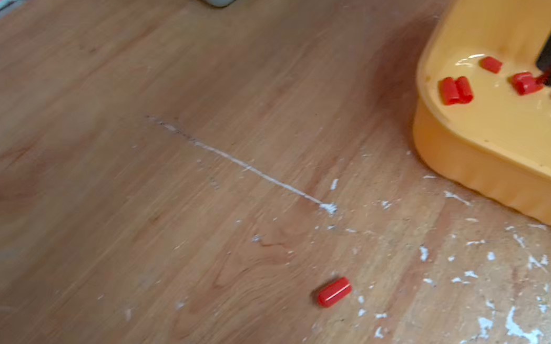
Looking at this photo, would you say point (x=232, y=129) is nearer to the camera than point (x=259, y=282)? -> No
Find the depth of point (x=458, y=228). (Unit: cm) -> ~24.2 centimetres
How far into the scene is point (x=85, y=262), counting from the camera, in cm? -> ~26.4 centimetres
